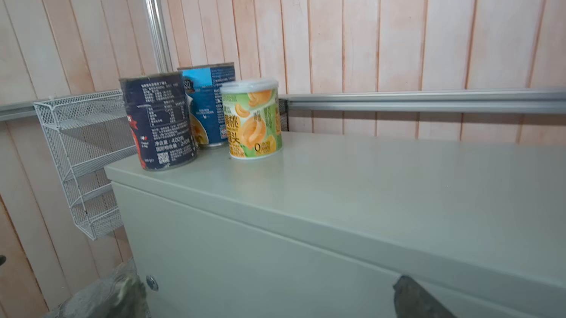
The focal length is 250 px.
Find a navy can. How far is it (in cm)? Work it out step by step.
Pixel: (160, 125)
Edge pixels: (151, 75), (171, 166)
Apparent size = √((171 − 151)² + (166 − 75)²) = 93 px
Physical size ≈ 10.4 cm
Depth = focal length × physical size / apparent size = 250 × 10.4 / 93 = 28.0 cm
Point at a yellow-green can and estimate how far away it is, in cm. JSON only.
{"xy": [253, 121], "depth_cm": 30.8}
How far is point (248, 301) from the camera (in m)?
0.25
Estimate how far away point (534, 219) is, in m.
0.16
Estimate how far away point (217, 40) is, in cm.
69.0
